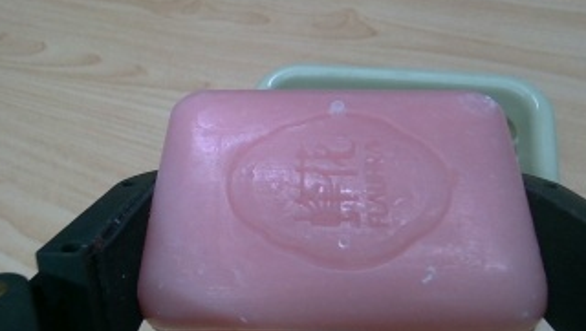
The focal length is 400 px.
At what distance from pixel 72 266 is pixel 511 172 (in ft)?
0.260

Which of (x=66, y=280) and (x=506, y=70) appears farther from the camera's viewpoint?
(x=506, y=70)

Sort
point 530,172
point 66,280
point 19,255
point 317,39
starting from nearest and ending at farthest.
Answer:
point 66,280, point 530,172, point 19,255, point 317,39

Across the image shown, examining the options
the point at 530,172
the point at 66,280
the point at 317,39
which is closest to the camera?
the point at 66,280

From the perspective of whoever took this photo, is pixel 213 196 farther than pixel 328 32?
No

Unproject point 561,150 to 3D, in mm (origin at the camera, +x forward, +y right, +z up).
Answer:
(174, 120, 7)

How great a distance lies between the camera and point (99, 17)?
0.281m

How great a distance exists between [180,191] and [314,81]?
0.114 metres

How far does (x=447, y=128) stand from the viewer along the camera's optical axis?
0.080 meters

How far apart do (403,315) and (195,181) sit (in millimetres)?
46

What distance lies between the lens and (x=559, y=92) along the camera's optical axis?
19.0 cm

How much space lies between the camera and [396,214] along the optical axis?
7.2cm

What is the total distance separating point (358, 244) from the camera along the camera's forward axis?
70 mm

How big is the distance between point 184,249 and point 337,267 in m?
0.028

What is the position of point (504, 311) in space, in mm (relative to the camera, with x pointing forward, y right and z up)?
(66, 36, -25)

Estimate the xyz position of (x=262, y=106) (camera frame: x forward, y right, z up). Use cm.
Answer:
(8.4, -0.6, 1.2)

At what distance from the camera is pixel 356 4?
24.4 cm

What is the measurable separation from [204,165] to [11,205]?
18.7 centimetres

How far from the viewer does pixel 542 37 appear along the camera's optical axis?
208 mm

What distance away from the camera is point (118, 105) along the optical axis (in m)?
0.235

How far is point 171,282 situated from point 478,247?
5.5 centimetres

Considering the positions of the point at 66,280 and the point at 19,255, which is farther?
the point at 19,255

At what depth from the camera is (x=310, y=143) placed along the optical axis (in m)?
0.079
